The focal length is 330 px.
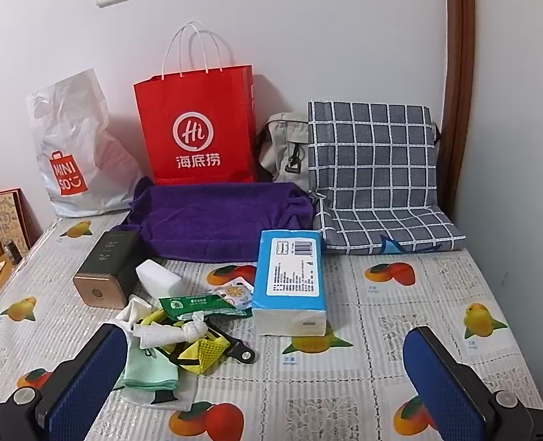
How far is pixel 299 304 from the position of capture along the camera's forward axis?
0.375m

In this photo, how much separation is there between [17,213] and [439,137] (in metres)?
1.273

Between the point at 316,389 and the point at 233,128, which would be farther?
the point at 233,128

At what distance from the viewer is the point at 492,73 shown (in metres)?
0.534

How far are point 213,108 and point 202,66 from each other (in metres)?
0.157

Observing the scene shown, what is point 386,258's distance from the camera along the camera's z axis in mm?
520

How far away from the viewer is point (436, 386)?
0.263 feet

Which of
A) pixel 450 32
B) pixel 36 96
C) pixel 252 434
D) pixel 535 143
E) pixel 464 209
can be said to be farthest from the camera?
pixel 464 209

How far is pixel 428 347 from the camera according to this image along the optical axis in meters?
0.090

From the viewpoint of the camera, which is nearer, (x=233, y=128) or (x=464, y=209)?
(x=233, y=128)

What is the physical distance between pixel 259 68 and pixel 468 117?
1.686 ft

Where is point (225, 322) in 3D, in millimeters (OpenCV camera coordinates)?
(-63, 138, 427)

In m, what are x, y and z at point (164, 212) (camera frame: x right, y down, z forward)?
(-0.227, -0.018, 0.665)

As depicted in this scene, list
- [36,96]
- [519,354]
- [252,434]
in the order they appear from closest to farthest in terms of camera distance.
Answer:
1. [252,434]
2. [519,354]
3. [36,96]

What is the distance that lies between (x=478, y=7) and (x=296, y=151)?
1.856 feet

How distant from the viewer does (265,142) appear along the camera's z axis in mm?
716

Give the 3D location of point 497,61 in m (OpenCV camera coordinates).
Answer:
(0.476, -0.339, 0.503)

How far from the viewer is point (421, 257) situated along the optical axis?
51.9 centimetres

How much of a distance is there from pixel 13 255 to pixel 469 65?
132.9 cm

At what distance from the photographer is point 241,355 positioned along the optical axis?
1.212 feet

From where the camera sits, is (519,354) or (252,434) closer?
(252,434)

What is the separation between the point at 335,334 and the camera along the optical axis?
400mm

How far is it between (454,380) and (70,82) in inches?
26.65
